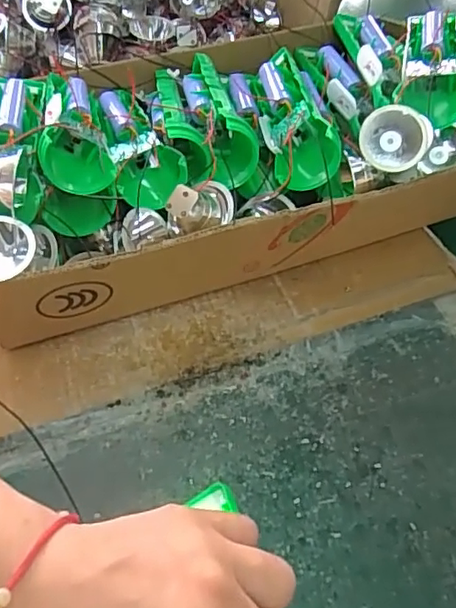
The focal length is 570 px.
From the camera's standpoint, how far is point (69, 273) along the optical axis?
12.92 inches

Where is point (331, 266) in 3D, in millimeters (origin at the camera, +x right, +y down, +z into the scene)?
(77, -29, 427)

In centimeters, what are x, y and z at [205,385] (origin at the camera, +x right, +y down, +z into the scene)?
(-1.5, 5.0, 37.6)

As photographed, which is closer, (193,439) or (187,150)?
(193,439)

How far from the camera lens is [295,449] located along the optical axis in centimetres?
35.5

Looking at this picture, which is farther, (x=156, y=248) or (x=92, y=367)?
(x=92, y=367)

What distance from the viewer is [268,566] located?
0.248 meters

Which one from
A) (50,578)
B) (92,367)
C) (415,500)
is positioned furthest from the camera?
(92,367)

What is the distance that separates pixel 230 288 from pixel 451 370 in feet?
0.509

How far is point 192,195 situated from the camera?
354 mm

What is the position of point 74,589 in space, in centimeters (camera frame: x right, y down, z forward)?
(-5.5, 10.0, 21.7)

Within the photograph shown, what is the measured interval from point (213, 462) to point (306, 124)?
0.765 ft

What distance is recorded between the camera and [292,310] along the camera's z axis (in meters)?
0.405

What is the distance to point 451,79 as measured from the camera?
1.293 feet

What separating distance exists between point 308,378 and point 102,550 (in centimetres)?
18.6

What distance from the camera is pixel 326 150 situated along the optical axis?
1.281 feet

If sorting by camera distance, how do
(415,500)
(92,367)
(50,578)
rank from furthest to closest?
(92,367) → (415,500) → (50,578)

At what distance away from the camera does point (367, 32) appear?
1.497 ft

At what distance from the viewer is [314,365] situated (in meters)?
0.387

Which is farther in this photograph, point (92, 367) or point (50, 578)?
point (92, 367)

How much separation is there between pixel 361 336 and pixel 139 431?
6.27 inches

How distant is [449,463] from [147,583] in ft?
0.662

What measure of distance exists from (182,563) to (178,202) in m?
0.207
